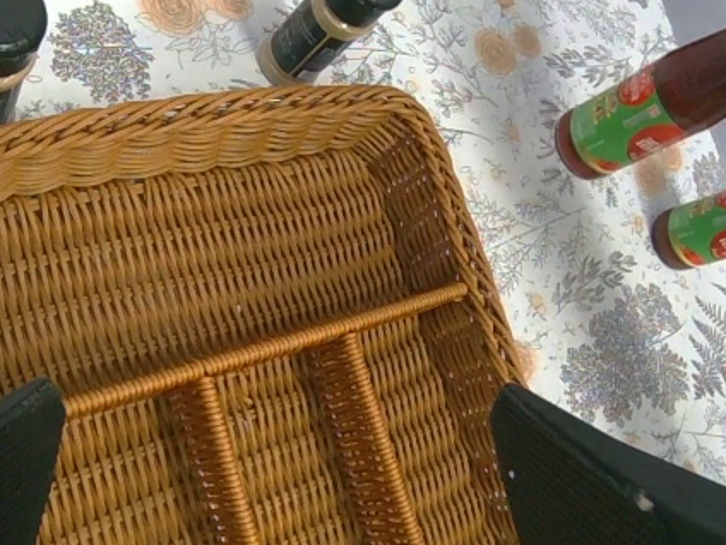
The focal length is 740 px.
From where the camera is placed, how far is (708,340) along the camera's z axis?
0.650 meters

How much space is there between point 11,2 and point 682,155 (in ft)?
1.938

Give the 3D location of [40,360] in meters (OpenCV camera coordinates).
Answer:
(-0.158, 0.043, 0.344)

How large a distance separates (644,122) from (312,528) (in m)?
0.328

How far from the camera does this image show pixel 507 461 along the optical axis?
0.143 meters

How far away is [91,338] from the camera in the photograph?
1.183 feet

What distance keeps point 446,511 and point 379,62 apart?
302mm

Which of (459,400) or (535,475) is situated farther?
(459,400)

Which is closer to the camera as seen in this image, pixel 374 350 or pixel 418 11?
pixel 374 350

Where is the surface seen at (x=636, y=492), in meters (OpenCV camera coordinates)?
(0.034, 0.027, 0.094)

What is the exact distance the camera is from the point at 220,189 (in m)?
0.419

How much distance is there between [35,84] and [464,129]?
30.1 cm

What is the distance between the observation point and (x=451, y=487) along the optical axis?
45.6cm

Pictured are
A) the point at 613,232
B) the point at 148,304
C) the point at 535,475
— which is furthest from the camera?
the point at 613,232

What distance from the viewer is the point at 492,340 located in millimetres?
433

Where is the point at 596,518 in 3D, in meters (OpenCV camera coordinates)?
(0.032, 0.034, 0.104)

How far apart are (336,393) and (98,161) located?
0.581 feet

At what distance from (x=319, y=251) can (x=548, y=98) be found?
0.270m

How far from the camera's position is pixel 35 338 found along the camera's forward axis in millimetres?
346

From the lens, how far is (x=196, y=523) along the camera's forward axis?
367 mm

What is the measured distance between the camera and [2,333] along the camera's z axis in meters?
0.337

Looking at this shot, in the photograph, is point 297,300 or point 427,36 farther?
point 427,36

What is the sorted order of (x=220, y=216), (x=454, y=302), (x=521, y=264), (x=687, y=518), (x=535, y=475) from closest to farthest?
(x=687, y=518)
(x=535, y=475)
(x=220, y=216)
(x=454, y=302)
(x=521, y=264)
